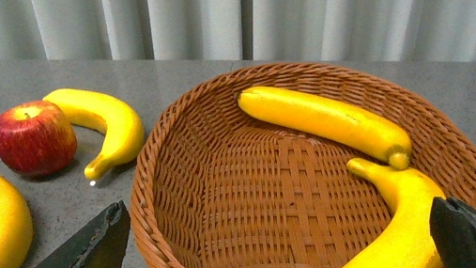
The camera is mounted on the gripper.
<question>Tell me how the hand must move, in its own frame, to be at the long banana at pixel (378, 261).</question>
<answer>7.7 cm right / 11.4 cm down / 7.7 cm forward</answer>
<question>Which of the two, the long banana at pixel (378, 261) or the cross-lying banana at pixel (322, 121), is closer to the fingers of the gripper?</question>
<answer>long banana</answer>
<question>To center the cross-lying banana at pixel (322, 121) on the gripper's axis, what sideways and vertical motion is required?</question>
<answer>7.8 cm right / 12.0 cm down</answer>
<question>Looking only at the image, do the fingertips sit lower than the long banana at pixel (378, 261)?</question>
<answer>no</answer>
